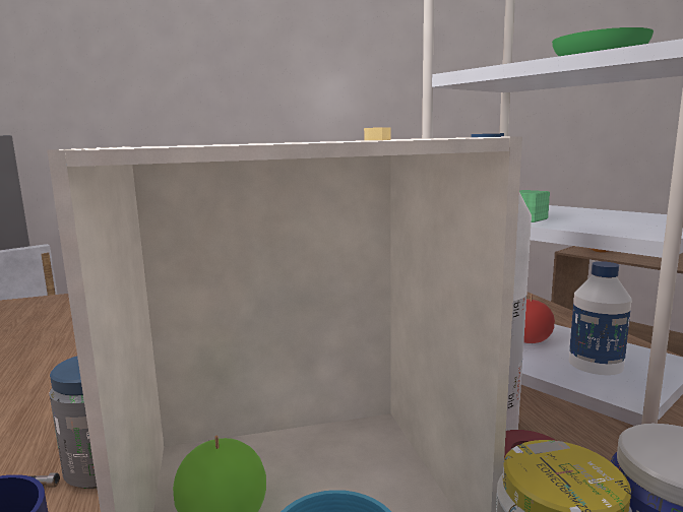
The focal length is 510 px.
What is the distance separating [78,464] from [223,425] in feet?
0.446

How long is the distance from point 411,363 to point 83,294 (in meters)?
0.320

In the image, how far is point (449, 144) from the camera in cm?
29.6

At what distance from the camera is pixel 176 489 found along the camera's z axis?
0.383 metres

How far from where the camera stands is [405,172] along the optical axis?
473 mm

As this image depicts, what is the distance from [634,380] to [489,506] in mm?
361

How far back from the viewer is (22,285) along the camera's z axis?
6.089 ft

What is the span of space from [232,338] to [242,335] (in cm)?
1.0

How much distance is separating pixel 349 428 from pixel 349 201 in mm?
242

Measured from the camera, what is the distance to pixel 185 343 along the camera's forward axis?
0.496 m

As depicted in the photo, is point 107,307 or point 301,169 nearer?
point 107,307

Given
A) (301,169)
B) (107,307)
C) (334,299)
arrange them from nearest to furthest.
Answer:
(107,307)
(301,169)
(334,299)

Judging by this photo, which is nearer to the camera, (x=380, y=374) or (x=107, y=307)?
(x=107, y=307)

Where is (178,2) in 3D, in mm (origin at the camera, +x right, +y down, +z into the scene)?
(-808, -1252, 2482)

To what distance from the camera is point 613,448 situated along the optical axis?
516 mm

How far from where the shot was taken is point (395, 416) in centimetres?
55.4

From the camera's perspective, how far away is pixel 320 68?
8.251 ft

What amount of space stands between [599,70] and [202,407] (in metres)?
0.550

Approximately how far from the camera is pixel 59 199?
25.1cm

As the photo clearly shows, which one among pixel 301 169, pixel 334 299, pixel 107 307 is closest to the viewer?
pixel 107 307

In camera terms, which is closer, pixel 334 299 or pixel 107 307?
pixel 107 307

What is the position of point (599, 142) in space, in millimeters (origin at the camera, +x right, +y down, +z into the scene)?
(1260, -555, 2521)

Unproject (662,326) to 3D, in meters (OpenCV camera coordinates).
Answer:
(0.318, 0.070, 0.513)
